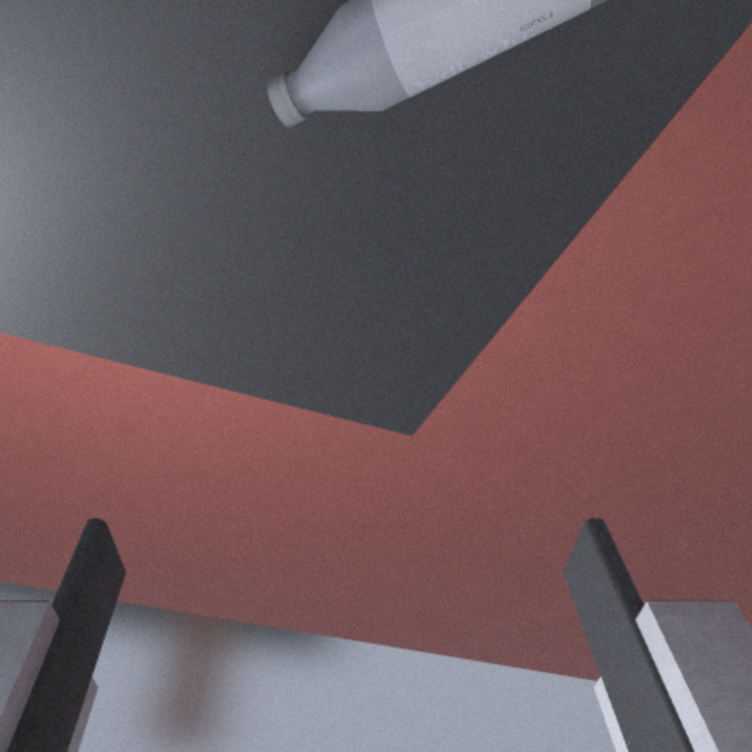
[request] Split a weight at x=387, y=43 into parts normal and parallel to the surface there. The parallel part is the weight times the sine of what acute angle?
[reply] 21 degrees
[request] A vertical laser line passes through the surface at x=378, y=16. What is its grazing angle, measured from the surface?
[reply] 42 degrees
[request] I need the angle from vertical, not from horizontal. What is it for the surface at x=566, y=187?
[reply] 90 degrees
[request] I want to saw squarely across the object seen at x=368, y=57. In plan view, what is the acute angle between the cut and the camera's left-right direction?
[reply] 65 degrees
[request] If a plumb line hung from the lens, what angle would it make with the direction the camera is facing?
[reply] 50 degrees
